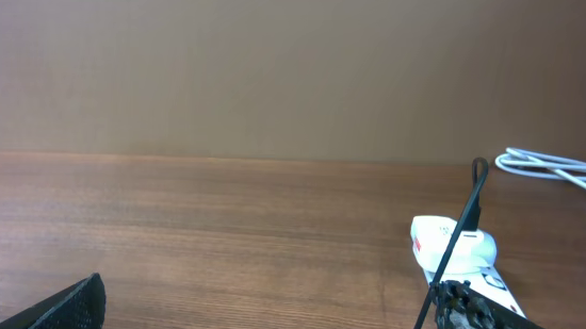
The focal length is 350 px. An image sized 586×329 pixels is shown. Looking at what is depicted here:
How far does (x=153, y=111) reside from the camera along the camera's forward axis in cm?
62.5

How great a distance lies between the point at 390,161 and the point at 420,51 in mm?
193

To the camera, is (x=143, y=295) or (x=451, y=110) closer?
(x=143, y=295)

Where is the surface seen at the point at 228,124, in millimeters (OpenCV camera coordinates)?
(-119, -74, 629)

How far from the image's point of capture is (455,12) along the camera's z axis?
538mm

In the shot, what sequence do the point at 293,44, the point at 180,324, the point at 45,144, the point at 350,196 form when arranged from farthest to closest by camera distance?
the point at 45,144 → the point at 293,44 → the point at 350,196 → the point at 180,324

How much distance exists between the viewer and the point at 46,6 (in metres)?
0.56

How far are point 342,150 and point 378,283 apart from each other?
1.040 ft

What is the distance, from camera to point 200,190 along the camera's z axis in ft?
1.75

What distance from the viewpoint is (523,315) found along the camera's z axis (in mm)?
324

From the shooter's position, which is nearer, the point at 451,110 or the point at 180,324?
the point at 180,324

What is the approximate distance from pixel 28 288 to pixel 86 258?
0.199 feet

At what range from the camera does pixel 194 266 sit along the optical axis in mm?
375

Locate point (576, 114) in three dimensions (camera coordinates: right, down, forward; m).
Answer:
(0.467, -0.082, 0.595)

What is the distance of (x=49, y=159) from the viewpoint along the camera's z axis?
638 millimetres

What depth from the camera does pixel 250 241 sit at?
1.378 feet

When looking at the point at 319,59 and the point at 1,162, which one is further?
the point at 1,162

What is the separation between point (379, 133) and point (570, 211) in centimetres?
28.8

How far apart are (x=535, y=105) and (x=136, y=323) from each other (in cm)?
66.1

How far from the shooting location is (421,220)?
0.40 metres

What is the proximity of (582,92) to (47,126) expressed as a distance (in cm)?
94.9

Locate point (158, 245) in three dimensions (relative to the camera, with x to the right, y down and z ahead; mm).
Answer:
(-163, 98, 406)

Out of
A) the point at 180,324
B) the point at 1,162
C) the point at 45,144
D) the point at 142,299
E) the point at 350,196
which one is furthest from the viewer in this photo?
the point at 45,144
